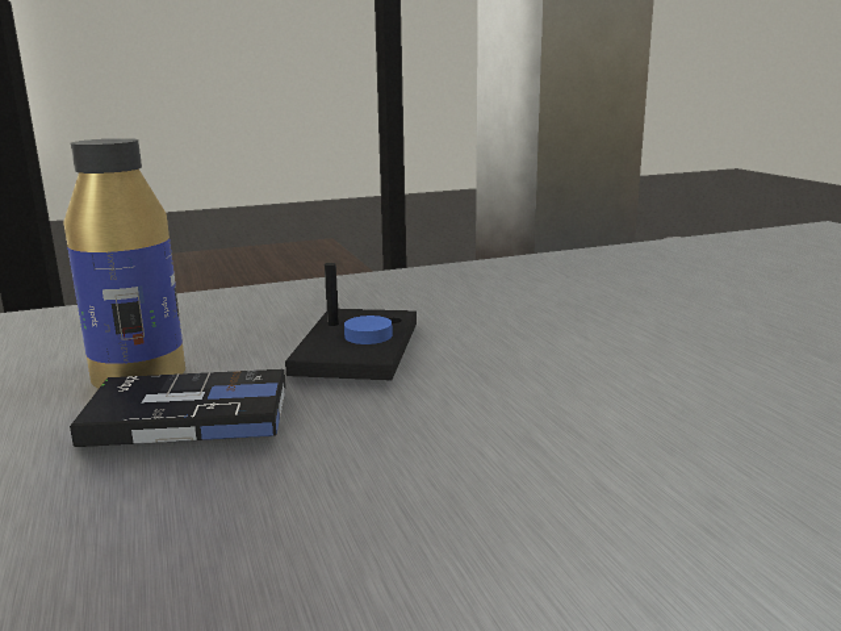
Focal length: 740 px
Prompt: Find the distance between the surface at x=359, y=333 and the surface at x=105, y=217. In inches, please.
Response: 5.4

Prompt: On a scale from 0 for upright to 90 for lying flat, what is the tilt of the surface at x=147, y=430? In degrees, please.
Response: 0

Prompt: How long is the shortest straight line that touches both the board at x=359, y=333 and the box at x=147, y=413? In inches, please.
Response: 0.6

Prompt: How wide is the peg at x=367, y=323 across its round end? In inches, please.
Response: 1.0

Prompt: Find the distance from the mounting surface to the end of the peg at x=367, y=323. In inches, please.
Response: 0.3

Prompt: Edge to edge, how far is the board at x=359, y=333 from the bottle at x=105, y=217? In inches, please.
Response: 2.2

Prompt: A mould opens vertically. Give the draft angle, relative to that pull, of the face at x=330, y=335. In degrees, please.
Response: 90

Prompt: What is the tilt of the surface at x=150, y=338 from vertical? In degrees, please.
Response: 0

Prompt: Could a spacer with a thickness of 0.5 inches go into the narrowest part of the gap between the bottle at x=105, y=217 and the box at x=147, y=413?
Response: no

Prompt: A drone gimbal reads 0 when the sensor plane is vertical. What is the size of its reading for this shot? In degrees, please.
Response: 19

